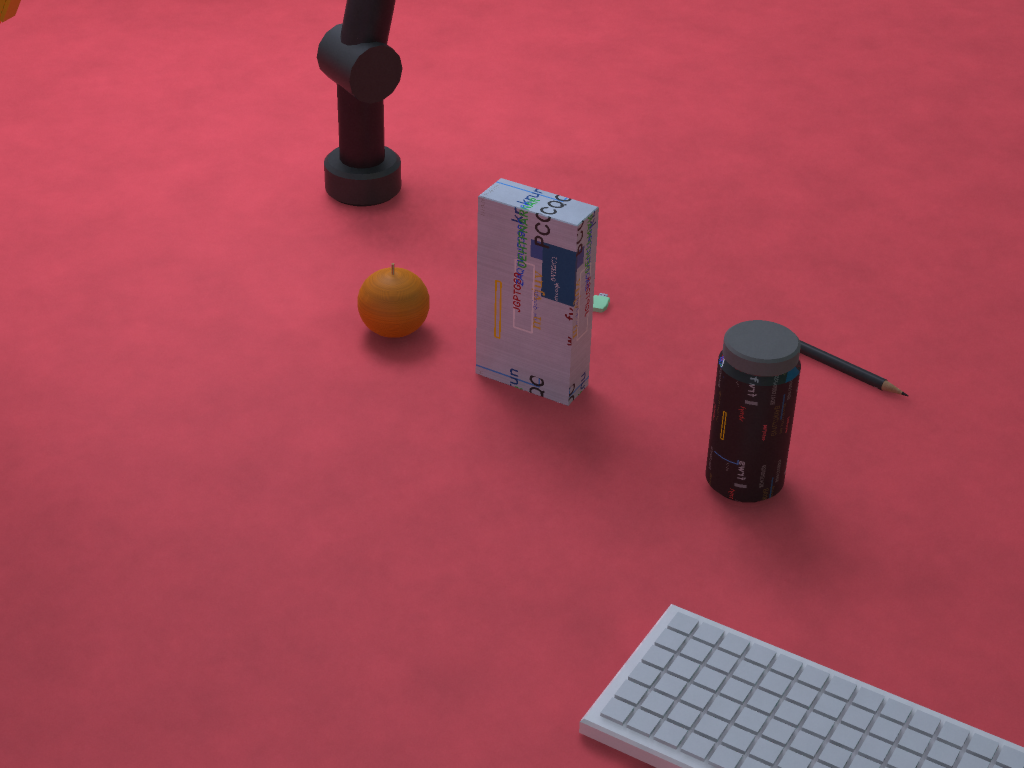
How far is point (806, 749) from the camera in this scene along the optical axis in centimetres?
106.0

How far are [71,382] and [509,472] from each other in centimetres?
37.5

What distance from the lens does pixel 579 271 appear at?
51.77 inches

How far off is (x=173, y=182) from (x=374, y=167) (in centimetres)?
20.5

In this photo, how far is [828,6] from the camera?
6.813 feet

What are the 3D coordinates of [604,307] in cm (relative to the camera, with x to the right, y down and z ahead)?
(8.1, -6.7, 149.6)

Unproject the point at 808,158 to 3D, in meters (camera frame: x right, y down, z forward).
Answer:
(0.305, -0.232, 1.747)

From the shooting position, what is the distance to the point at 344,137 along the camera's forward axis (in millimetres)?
1622

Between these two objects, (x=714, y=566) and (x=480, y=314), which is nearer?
(x=714, y=566)

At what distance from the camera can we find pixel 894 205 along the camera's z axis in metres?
1.67

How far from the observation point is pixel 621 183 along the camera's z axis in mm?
1694

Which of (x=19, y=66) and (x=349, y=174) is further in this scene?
(x=19, y=66)

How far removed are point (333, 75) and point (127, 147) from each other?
0.27 m

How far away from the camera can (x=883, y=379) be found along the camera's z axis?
1.41m

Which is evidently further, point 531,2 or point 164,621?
point 531,2

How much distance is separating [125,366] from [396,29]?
0.73 m

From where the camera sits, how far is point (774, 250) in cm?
159.3

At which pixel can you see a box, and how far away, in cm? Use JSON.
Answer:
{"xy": [535, 289], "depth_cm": 133.7}

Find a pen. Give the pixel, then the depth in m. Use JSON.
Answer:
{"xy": [848, 368], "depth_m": 1.421}
